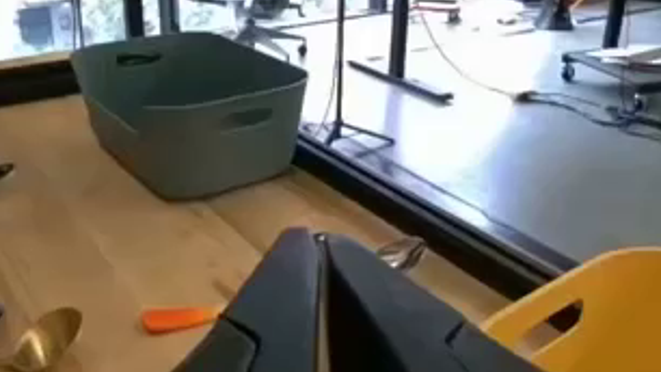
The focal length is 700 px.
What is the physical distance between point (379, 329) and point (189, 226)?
42.6cm

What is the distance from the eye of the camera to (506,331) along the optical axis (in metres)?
0.264

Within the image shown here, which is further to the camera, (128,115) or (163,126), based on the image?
(128,115)

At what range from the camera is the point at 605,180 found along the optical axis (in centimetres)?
271.0

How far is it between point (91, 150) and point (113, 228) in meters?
0.147

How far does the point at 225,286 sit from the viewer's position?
423 mm

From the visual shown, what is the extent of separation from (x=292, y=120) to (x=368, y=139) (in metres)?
2.492

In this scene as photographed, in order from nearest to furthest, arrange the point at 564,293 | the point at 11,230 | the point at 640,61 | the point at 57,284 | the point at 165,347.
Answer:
the point at 564,293, the point at 165,347, the point at 57,284, the point at 11,230, the point at 640,61

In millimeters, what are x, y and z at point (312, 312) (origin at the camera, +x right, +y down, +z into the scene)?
(-2, 13, 77)

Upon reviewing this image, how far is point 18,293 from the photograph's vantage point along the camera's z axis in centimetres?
40.6

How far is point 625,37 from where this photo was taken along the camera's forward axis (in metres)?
4.044

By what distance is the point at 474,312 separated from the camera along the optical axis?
1.344 feet

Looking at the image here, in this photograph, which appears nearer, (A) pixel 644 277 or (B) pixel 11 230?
(A) pixel 644 277

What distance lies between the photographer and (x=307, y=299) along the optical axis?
0.080 m

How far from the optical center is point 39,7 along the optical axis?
3.394 m

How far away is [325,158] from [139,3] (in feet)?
7.954

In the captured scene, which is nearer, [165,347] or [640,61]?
[165,347]

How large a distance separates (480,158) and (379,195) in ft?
7.940

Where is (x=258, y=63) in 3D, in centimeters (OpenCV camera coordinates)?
(-6.5, -10.8, 61.1)

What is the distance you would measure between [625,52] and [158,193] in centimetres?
355.7

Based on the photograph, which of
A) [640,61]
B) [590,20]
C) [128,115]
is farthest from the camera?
[590,20]

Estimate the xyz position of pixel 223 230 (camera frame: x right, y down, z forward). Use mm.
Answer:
(-75, 30, 483)

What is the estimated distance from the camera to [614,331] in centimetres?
31.0
